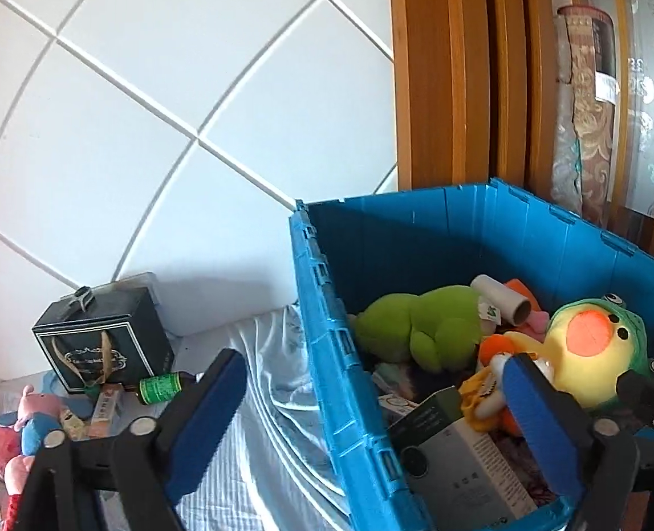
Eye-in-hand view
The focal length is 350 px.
The real-world distance between point <519, 302> and point <320, 0> is approximately 702mm.
Point <426, 280> has a depth from the camera of 677mm.
The range from the camera to point <267, 454> is 477mm.
From the camera, point <186, 133> is more distant than point <639, 281> by 323mm.
The depth of point <594, 72> is 711mm.
From the lens, point <519, 302> is about 426mm away.
Point <320, 0> lies at roughly 592mm from the camera.
